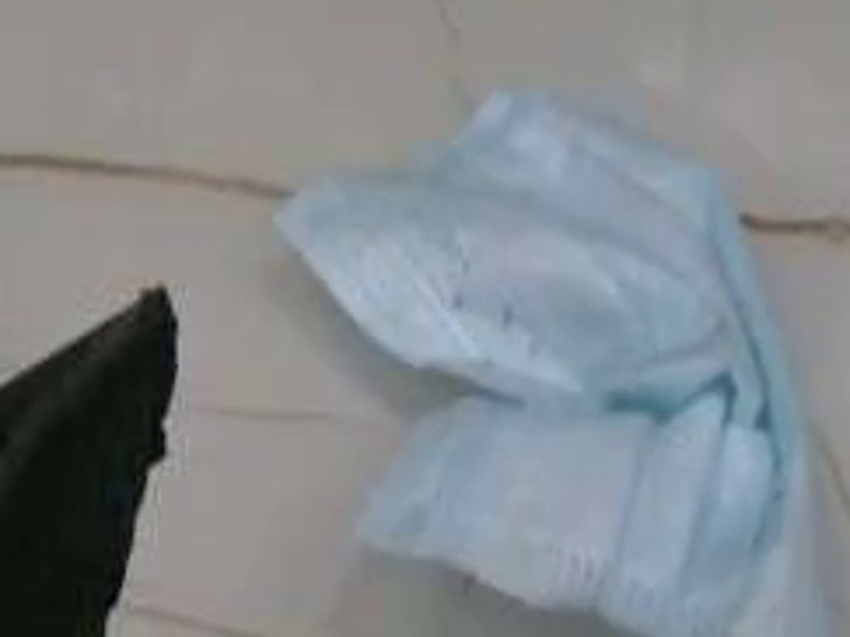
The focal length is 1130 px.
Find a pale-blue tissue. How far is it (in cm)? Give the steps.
Location: (592, 393)
Edges: (372, 495), (790, 381)
Span in the image = sqrt((790 - 372)^2 + (495 - 381)^2) = 433 px
Actual span ≈ 8.8 cm
Distance from the camera = focal length * actual span / span in the image = 1130 * 8.8 / 433 = 23.0 cm
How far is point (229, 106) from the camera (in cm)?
32.0
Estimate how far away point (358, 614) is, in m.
0.211
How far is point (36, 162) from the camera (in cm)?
30.0
